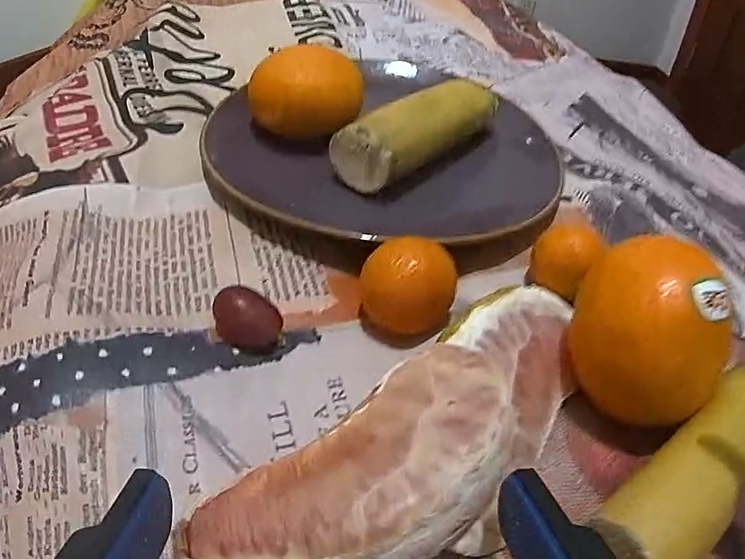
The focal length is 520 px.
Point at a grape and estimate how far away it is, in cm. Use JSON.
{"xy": [245, 317], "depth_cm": 18.0}
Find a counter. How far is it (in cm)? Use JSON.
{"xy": [69, 271], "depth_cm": 19.4}
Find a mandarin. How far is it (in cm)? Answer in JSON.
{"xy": [307, 88], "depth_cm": 24.4}
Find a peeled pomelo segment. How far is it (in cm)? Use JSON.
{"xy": [387, 472], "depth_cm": 12.2}
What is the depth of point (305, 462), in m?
0.13
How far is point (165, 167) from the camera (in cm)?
24.9
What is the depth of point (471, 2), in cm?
53.4
